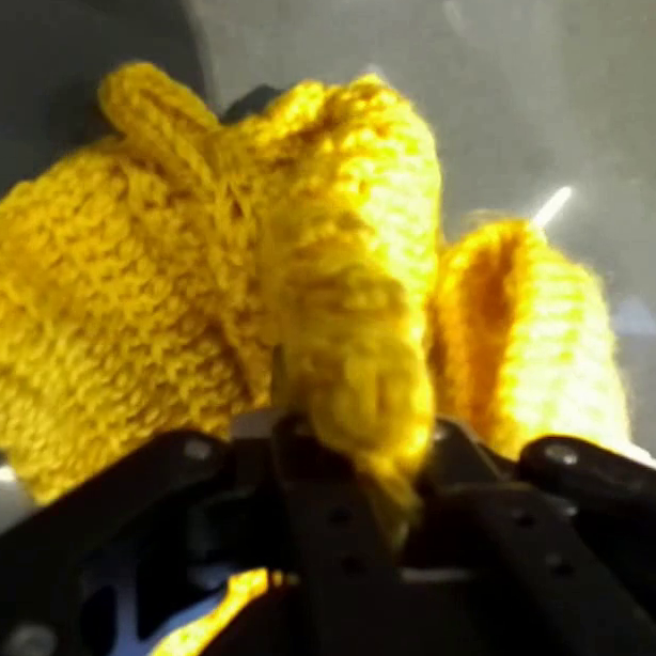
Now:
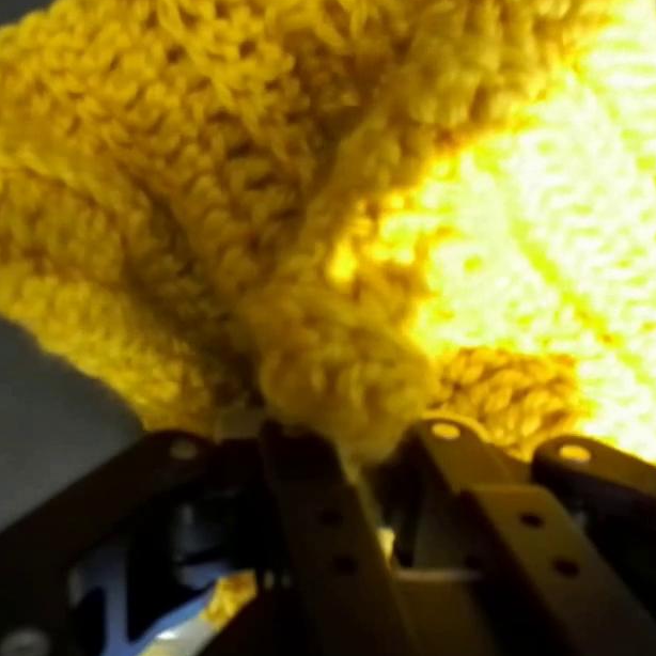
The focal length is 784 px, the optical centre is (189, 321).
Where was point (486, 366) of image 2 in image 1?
hidden
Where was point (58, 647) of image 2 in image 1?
on the gripper
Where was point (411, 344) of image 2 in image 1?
moved
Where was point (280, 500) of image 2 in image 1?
on the gripper
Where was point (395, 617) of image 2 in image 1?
on the gripper
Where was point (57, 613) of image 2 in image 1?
on the gripper
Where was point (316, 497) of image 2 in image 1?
on the gripper
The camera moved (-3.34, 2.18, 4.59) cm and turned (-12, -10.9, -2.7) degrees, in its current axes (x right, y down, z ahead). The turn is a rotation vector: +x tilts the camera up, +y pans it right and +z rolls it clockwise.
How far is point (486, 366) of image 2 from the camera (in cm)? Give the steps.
Match in image 1: hidden, so can't triangulate
Depth ≈ 15.3 cm
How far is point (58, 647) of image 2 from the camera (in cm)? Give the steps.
Match in image 1: it moves with the camera, so can't triangulate
Depth ≈ 8.4 cm
